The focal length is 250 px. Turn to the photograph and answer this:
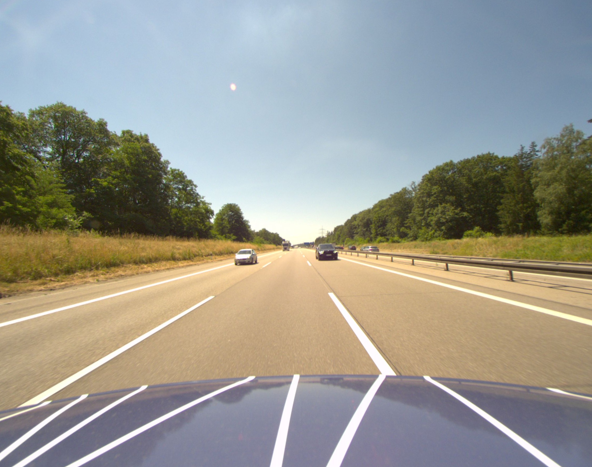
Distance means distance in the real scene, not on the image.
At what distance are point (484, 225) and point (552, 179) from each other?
25.6 meters

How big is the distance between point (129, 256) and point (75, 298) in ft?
34.2

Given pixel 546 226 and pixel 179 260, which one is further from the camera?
pixel 546 226

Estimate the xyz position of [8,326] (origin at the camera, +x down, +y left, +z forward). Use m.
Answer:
(2.25, 6.94, 6.01)

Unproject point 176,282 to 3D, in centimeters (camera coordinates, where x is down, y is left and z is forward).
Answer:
(257, 620, 1309)

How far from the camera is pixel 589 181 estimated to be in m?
40.6

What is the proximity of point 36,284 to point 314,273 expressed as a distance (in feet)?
43.3

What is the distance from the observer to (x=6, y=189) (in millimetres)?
20846

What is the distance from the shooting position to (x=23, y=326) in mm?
5917

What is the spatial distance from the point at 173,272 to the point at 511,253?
128ft

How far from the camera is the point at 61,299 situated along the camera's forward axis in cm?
939

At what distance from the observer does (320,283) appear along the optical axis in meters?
10.6

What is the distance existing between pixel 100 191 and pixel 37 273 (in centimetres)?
2813

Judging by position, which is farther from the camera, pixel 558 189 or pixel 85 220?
pixel 558 189

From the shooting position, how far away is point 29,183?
26.9 meters

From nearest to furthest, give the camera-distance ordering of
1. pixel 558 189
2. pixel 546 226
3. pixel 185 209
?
pixel 558 189 → pixel 546 226 → pixel 185 209

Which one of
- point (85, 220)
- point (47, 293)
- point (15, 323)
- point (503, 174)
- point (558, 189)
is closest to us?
point (15, 323)

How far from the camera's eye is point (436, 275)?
11992 millimetres

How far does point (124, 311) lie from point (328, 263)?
17157mm

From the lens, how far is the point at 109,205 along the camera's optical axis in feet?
124

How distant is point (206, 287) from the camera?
11.1 meters

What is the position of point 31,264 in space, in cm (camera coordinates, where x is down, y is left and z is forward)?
(152, 1267, 1210)
